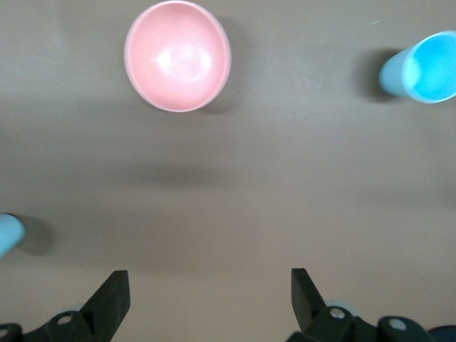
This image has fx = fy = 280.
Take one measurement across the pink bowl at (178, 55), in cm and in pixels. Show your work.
True span ≈ 13.7 cm
Edge pixels: (138, 17), (216, 95)
Apparent span = √((216 − 138)² + (95 − 17)²) = 110 px
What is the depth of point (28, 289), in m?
0.53
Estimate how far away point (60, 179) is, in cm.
46.3
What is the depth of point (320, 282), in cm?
48.6
